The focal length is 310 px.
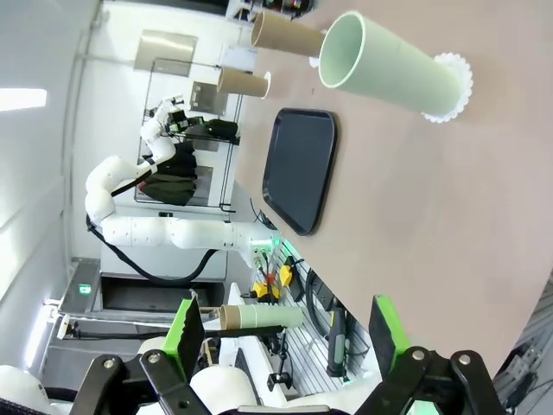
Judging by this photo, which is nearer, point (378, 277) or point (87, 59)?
point (378, 277)

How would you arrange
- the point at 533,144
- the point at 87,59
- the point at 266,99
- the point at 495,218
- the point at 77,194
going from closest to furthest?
the point at 533,144 < the point at 495,218 < the point at 266,99 < the point at 87,59 < the point at 77,194

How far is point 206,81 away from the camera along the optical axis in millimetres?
4154

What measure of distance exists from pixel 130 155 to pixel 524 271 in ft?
15.56

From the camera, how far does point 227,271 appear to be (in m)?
4.88

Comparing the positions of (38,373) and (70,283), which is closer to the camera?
(38,373)

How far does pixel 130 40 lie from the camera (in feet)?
12.09

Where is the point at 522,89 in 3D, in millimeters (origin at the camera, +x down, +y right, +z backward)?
(-130, 254, -236)

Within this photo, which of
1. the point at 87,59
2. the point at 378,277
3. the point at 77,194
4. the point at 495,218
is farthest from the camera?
the point at 77,194

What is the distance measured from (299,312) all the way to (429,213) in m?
0.67

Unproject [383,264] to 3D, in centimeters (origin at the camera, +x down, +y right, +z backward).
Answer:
(7.3, 15.5, -43.9)

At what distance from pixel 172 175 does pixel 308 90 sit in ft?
12.09

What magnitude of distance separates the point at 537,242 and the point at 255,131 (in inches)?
38.26

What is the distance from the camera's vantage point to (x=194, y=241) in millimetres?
1068

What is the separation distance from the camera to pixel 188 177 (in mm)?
4156

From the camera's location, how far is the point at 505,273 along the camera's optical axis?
0.26 meters

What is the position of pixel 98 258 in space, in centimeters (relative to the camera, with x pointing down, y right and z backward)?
(72.3, -295.5, -456.5)

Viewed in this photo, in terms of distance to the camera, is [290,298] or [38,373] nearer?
[290,298]

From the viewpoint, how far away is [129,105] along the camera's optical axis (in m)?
3.99

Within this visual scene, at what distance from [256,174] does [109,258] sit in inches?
179.88

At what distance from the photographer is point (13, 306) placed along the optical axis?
7.783 ft

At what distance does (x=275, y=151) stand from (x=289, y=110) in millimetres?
135

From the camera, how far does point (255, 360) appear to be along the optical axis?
1118 millimetres
